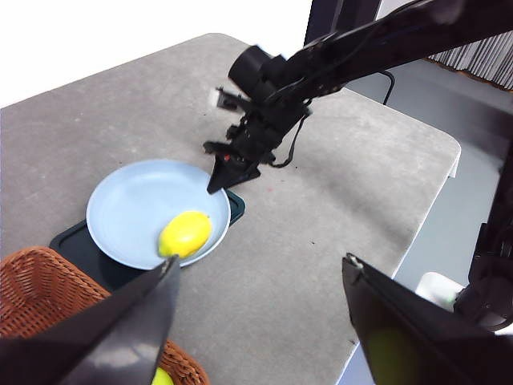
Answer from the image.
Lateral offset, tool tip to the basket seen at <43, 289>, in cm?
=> My estimate is 27.7 cm left.
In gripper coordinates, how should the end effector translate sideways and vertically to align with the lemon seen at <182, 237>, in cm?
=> You'd move 11.1 cm left and 16.2 cm down.
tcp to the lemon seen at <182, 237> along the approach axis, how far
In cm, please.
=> About 33.6 cm along the axis.
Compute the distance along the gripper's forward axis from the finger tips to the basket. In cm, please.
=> 27.6 cm or so.
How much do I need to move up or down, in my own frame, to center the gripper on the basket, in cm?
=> Move 20.4 cm down.
